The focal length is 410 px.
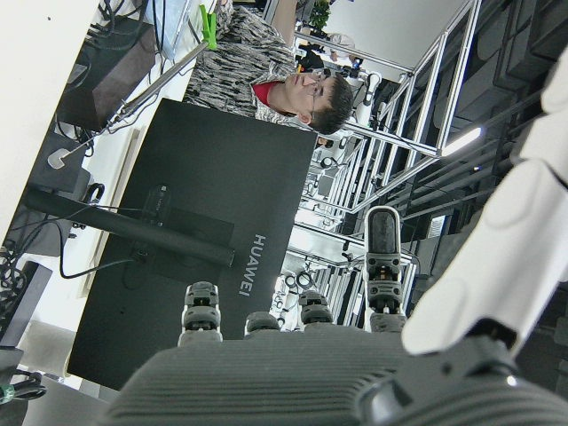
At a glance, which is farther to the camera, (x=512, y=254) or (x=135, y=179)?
(x=135, y=179)

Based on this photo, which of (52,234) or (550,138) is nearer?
(550,138)

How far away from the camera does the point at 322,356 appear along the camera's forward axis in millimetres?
115

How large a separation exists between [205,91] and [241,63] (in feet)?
0.56

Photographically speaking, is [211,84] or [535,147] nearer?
[535,147]

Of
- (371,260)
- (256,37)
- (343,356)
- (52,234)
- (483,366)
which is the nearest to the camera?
(483,366)

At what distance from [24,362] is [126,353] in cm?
18.7

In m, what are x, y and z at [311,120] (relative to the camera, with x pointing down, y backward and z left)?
(-0.351, -1.507, -0.098)

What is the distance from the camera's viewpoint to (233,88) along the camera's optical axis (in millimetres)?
1538

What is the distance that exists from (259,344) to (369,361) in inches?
1.29

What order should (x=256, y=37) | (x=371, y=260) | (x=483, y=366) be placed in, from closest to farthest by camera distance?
(x=483, y=366) → (x=371, y=260) → (x=256, y=37)

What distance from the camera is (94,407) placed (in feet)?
2.54

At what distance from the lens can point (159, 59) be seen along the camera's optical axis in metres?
0.95

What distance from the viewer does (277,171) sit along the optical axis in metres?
0.74

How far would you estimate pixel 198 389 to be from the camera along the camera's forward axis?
5.05 inches

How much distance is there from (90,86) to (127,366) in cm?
45.3

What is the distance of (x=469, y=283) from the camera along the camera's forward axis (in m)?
0.10

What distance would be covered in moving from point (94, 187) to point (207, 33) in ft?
1.98

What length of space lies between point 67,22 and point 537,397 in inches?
22.41

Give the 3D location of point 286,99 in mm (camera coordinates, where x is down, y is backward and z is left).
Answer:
(-427, -1511, -4)

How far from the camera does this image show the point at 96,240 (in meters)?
0.92

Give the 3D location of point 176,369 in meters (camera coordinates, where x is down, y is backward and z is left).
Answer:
(0.041, -0.110, 0.029)

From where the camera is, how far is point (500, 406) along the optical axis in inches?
3.17
